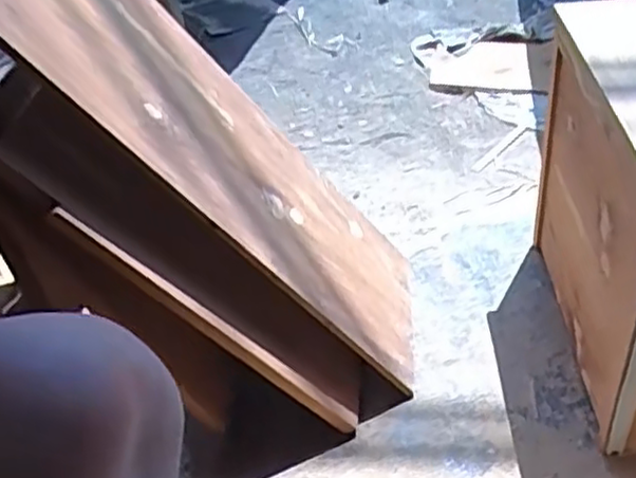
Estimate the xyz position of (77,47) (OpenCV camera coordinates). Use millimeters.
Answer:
(-215, -172, 709)

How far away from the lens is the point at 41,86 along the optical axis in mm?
684

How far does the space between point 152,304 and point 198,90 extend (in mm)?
242

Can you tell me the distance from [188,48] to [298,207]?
0.702 feet

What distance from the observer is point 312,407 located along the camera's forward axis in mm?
842

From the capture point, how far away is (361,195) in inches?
52.13

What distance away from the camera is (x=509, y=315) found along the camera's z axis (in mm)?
957

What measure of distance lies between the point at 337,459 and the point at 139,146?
409mm

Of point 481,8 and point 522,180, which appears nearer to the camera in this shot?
point 522,180

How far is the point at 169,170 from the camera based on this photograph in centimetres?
73.2

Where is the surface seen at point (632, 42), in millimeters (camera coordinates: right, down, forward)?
(385, -241, 884)

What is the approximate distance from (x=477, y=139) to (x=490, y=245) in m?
0.448

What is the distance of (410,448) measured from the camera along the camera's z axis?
0.840 m

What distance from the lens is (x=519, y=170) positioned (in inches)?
53.02

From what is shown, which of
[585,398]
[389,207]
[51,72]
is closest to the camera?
[51,72]

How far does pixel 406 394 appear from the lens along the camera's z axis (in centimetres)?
88.8

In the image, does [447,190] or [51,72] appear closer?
[51,72]

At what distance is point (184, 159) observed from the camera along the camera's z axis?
29.46 inches

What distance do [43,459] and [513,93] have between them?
4.504 feet

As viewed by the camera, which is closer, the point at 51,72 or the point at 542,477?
the point at 51,72

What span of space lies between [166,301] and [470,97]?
0.994 m

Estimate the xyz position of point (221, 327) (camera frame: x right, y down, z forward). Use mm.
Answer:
(-101, 94, 790)

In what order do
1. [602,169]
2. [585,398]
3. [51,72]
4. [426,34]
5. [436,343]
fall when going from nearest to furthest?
[51,72] → [602,169] → [585,398] → [436,343] → [426,34]
